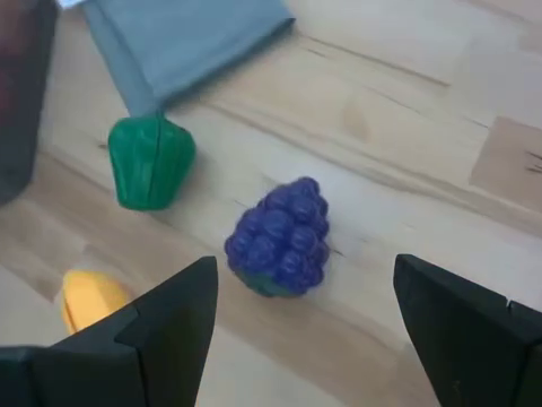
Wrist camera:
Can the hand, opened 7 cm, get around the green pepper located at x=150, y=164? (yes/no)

yes

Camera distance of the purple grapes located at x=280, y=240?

about 16.4 cm

